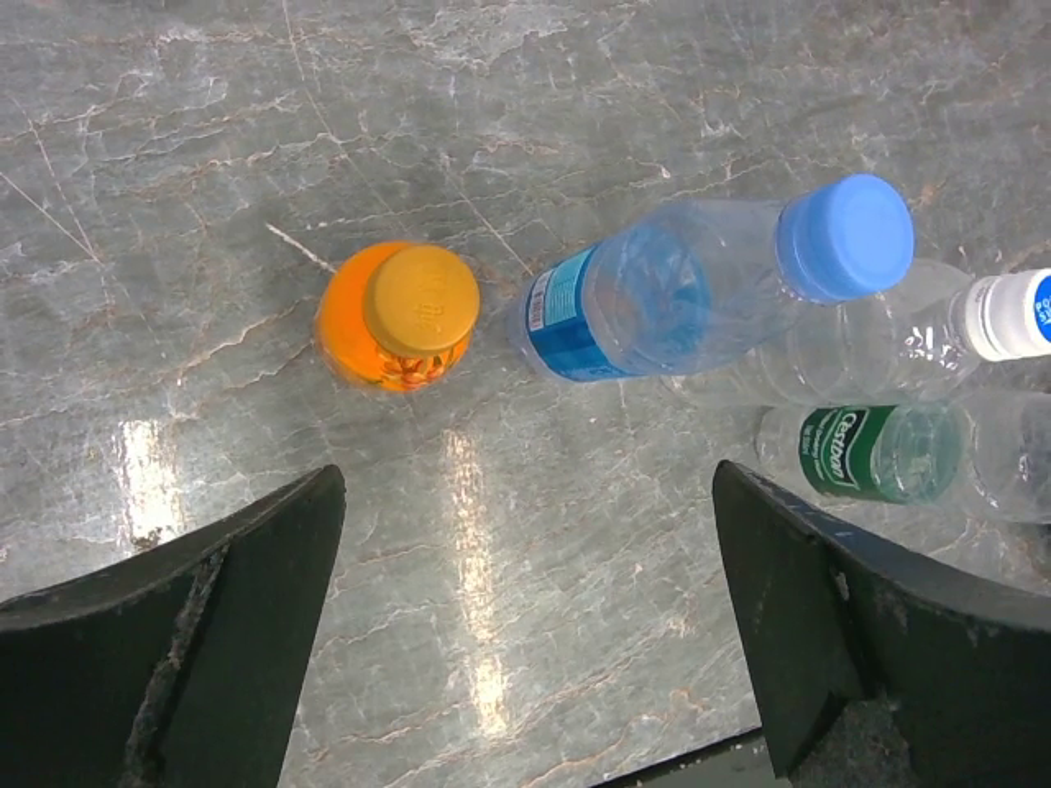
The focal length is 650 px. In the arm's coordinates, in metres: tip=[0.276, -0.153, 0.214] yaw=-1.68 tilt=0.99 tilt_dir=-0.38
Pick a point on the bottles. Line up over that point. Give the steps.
Bottles: at (657, 304)
Spot straight below the gripper: (384, 453)
Error right in the picture ≈ 0.069 m
Error up in the picture ≈ 0.055 m
Picture right, in the arm's axes = (cos(yaw), sin(yaw)) = (cos(-1.68), sin(-1.68)) = (-0.109, -0.994)
Picture up, in the arm's axes = (-sin(yaw), cos(yaw)) = (0.994, -0.109)
Move = error right · picture right + error up · picture up = 0.069 · (-0.109, -0.994) + 0.055 · (0.994, -0.109) = (0.047, -0.075) m
New position = tip + move = (0.276, -0.153) + (0.047, -0.075) = (0.323, -0.228) m
Distance to move = √(0.047² + (-0.075)²) = 0.089 m
Lined up already (within 0.02 m)? 0.089 ≥ 0.02, so no
